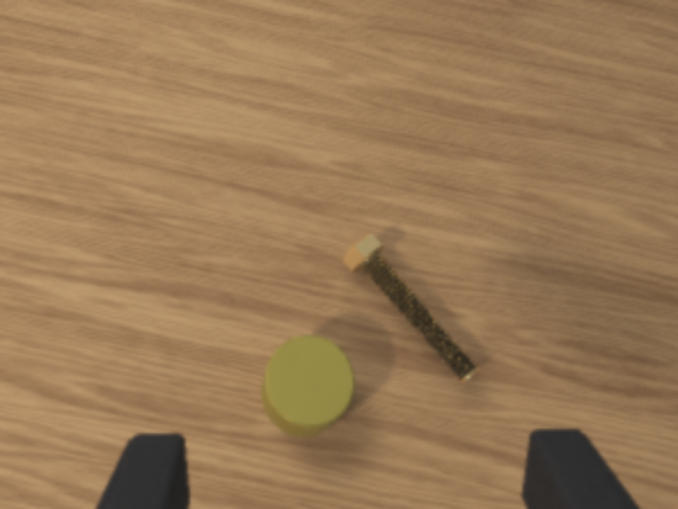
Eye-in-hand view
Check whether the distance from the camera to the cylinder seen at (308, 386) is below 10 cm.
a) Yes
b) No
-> b
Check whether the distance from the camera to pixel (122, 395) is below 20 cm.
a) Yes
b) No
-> b
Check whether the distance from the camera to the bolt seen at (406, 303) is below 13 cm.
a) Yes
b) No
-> b
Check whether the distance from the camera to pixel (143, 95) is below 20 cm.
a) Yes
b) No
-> b
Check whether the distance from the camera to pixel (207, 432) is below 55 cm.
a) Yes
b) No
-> a
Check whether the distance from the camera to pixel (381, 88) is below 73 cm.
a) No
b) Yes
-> b
